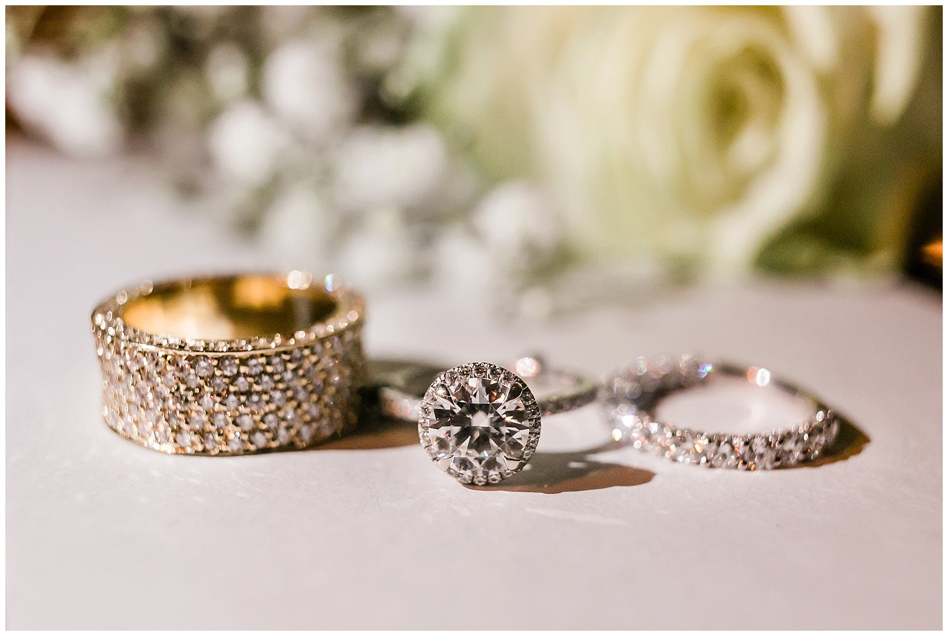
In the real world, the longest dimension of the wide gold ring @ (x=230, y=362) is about 2.2 centimetres.
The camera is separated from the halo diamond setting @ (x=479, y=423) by 9.8 centimetres.
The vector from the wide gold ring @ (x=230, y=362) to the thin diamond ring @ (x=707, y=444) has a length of 4.0 centimetres.
